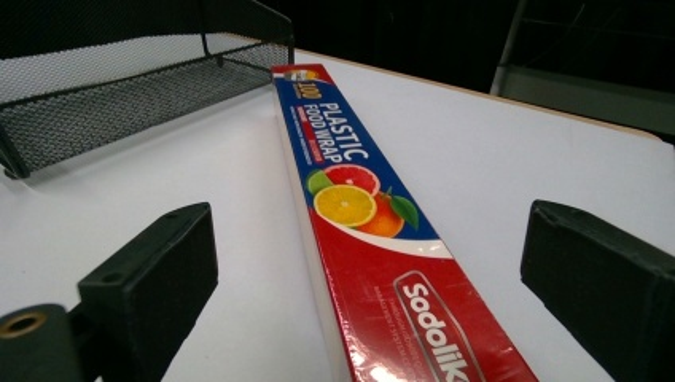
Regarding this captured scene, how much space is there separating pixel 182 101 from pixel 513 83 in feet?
5.294

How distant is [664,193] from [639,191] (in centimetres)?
2.0

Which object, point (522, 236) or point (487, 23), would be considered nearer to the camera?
point (522, 236)

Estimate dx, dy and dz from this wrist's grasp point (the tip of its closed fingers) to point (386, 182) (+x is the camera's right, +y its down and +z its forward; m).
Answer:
(0.017, -0.013, 0.067)

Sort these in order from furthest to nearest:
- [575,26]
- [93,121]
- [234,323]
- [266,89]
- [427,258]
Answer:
[575,26], [266,89], [93,121], [234,323], [427,258]

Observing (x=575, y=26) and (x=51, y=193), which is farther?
(x=575, y=26)

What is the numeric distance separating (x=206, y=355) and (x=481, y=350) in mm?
123

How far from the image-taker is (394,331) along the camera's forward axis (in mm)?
112

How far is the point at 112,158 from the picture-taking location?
28.9 cm

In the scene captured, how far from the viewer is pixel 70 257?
0.204m

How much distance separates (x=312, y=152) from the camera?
20.2 centimetres

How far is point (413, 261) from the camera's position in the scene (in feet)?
0.444

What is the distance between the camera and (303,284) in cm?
19.7

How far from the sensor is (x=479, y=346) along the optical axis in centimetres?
10.8

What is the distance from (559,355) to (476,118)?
10.76 inches

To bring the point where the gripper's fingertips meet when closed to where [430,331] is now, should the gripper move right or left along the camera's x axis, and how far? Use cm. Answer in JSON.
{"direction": "right", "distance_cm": 2.2}

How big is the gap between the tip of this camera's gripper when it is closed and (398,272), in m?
0.033

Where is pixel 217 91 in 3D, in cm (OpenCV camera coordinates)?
(-12.3, -10.5, 35.8)

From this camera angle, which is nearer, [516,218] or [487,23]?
[516,218]

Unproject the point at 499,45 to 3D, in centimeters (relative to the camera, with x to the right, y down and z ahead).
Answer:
(78.7, -70.8, 165.7)

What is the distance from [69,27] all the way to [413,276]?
60.7 cm

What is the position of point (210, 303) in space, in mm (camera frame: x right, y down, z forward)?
(-67, 60, 185)

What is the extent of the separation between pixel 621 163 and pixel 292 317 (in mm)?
337

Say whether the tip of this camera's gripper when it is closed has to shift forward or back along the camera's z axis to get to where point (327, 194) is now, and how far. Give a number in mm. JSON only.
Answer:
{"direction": "forward", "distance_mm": 57}

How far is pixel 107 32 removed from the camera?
51.9cm

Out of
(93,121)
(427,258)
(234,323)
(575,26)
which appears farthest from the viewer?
(575,26)

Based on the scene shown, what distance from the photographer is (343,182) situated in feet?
0.586
